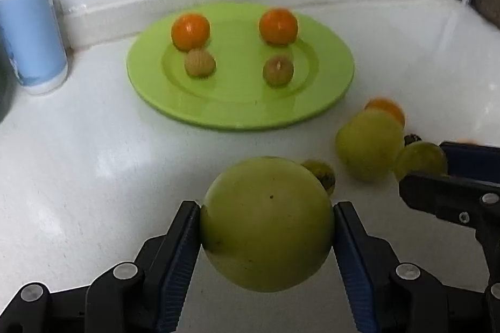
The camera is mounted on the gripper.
If you scanned the image starting at its left edge, which would you reach last, the yellow-green fruit near x=370, y=141 or the large pale green round fruit near x=265, y=212?
The yellow-green fruit

A laser rangefinder at the camera fires one pulse that strikes both the large pale green round fruit near x=265, y=212 and the yellow-green fruit near x=370, y=141. Does the reflection off the large pale green round fruit near x=265, y=212 come back later?
No

Panning a tight window horizontally from the large pale green round fruit near x=265, y=212 toward the yellow-green fruit near x=370, y=141: is that a pan to the right or left?
Right

Suppose the yellow-green fruit near x=370, y=141 were placed in the large pale green round fruit near x=265, y=212's spot. Would it appear smaller in the camera image than it does now?
No

